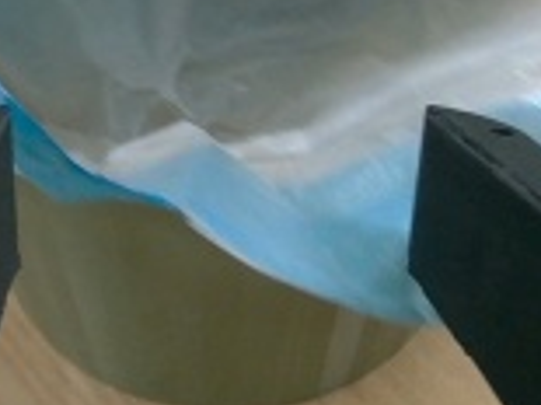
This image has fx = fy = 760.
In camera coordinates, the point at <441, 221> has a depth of 102 mm.
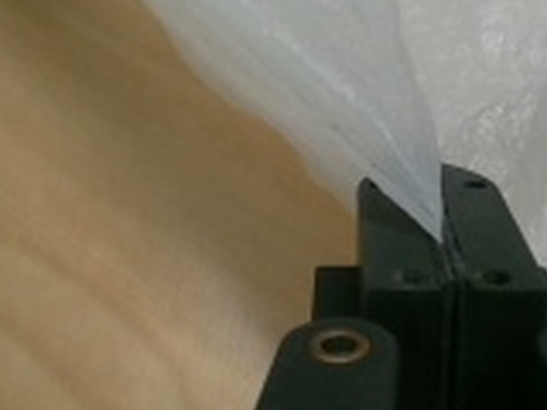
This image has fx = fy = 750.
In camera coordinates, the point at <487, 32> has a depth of 155 mm.
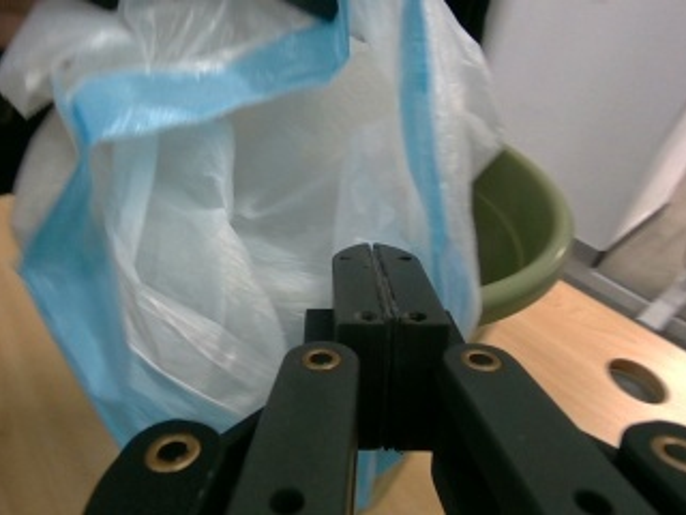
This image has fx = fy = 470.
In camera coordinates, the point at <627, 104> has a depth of 1503 mm.
